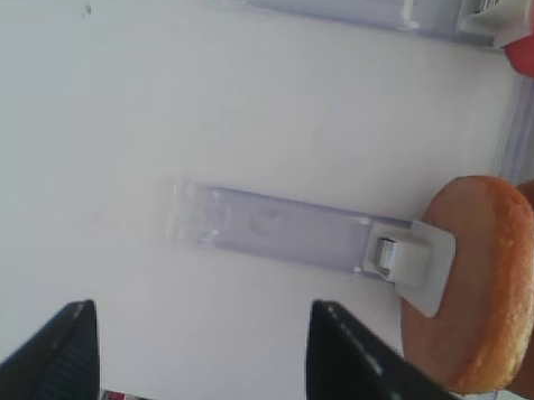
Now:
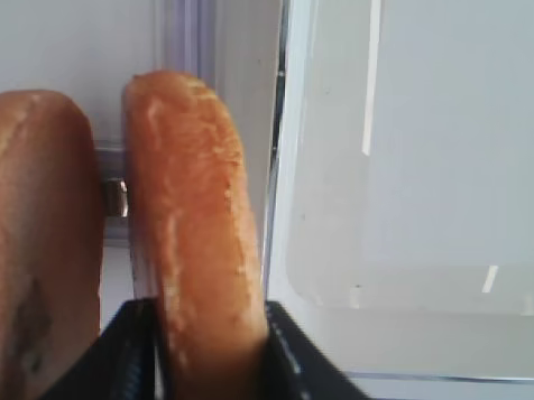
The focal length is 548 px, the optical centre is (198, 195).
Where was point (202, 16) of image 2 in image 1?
[524, 160]
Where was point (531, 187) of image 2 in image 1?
out of view
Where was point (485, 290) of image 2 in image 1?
out of view
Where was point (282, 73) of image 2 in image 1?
out of view
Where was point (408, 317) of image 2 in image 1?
out of view
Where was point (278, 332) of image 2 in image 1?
on the gripper
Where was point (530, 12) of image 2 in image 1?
out of view
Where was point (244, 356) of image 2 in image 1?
moved
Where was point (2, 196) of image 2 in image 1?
[530, 213]
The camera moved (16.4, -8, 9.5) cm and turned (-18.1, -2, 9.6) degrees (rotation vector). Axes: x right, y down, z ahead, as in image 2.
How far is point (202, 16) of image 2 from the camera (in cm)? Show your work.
In image 1: (524, 160)
Lens distortion: small
With the camera's turn undone = (524, 160) rotated by (18.1, 2, -9.6) degrees = (555, -91)
Shift in x = 555 − 202 = 353 px
Pixels from centre = 555 − 198 = 357 px
Depth = (focal length × move right − pixels from centre × move ahead) / shift = (548 × 16.4 − 357 × 9.5) / 353 = (8987.2 − 3391.5) / 353 = 5595.7 / 353 = 15.9 cm
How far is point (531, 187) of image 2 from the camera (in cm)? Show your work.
In image 1: out of view, so can't triangulate
Estimated depth ≈ 18.0 cm
